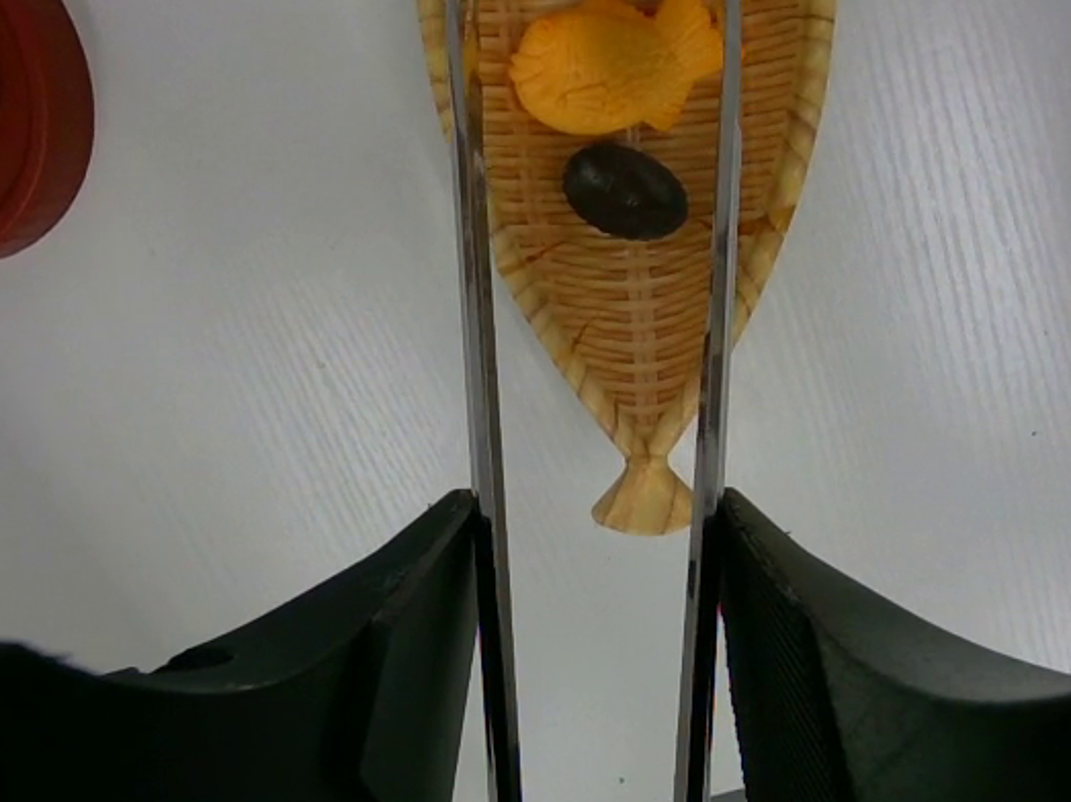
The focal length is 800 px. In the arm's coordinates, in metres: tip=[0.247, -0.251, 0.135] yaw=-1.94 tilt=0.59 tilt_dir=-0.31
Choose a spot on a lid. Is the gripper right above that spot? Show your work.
Lid: pixel (7, 82)
Going straight down, the gripper lands at: (607, 397)
Error right in the image ≈ -0.180 m
Error up in the image ≈ 0.088 m
Image right, in the arm's axes = (cos(yaw), sin(yaw)) = (cos(-1.94), sin(-1.94)) = (-0.361, -0.933)
Image up, in the arm's axes = (-sin(yaw), cos(yaw)) = (0.933, -0.361)
Move = error right × image right + error up × image up = -0.180 × (-0.361, -0.933) + 0.088 × (0.933, -0.361) = (0.147, 0.136) m
Target = tip + move = (0.247, -0.251) + (0.147, 0.136) = (0.394, -0.115) m
Length of the move = √(0.147² + 0.136²) = 0.200 m
Lined up (within 0.02 m)? 0.200 ≥ 0.02, so no
